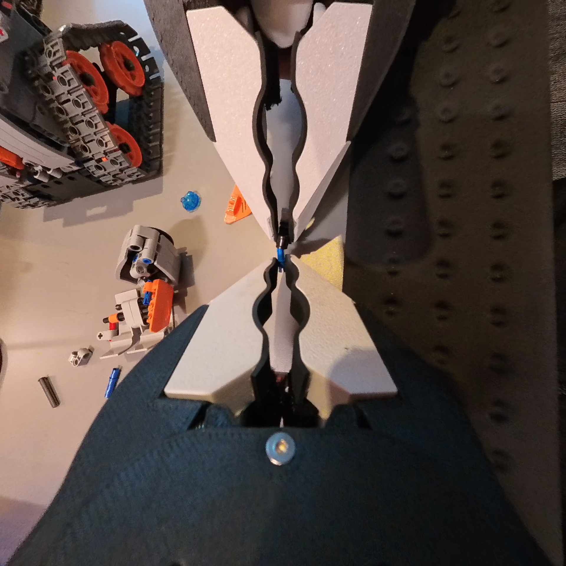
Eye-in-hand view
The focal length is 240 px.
In this picture, how far from the camera is the spot at (536, 281)? Reply in plain English. -> From where the picture was taken, the spot at (536, 281) is about 0.112 m away.
What is the Euclidean distance between the spot at (536, 281) and the spot at (404, 261)? Reply in plain English. -> The straight-line distance between the spot at (536, 281) and the spot at (404, 261) is 0.058 m.
distance camera the spot at (491, 370)
Reply in plain English. -> The distance between the lens and the spot at (491, 370) is 0.112 m.
Camera-to-spot at (404, 261) range? Reply in plain English. -> From where the picture was taken, the spot at (404, 261) is about 0.128 m away.
Based on this photo, what's the distance between the spot at (86, 260) and the spot at (309, 361)? Reply in plain English. -> The spot at (86, 260) and the spot at (309, 361) sit about 0.255 m from each other.
In this image, which is closer: the spot at (350, 177) or the spot at (86, 260)? Reply in plain English. -> Of the spot at (350, 177) and the spot at (86, 260), the one in front from the camera's view is the spot at (350, 177).
0.1 m — is the spot at (406, 112) closer than that to the camera? Yes or no? -> No
So is the spot at (309, 361) further from the camera than 0.1 m, would you say? Yes or no? -> No
